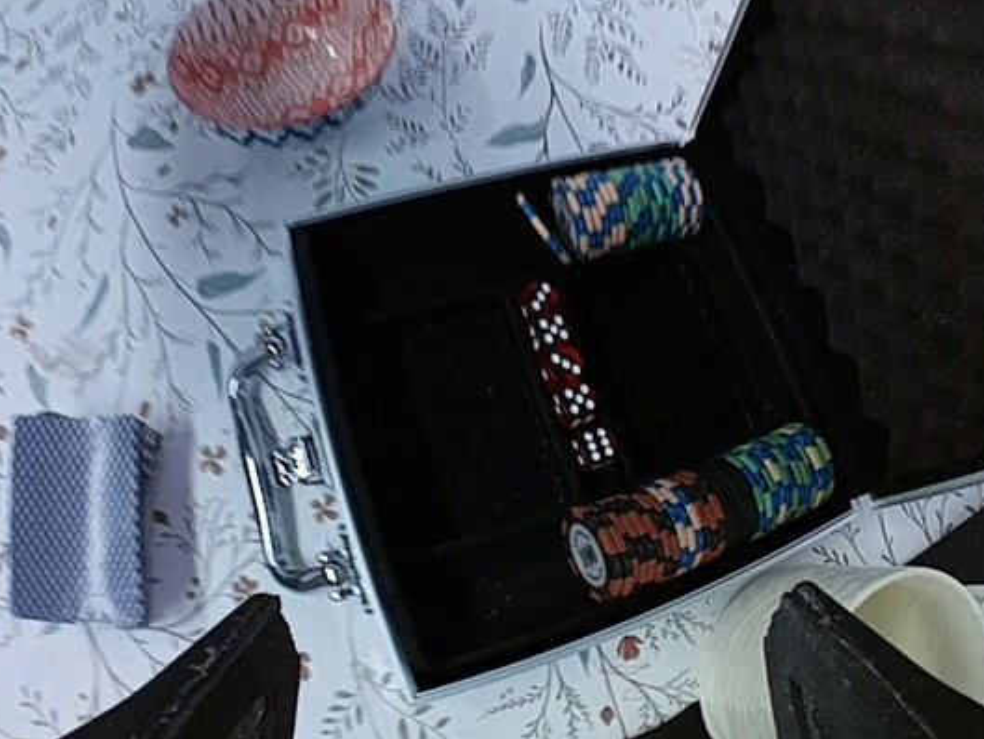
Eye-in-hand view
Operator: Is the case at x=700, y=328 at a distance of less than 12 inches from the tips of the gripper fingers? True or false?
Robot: true
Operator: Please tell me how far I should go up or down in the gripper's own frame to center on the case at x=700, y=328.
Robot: down by 2.0 inches
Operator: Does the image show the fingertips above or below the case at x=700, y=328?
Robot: below
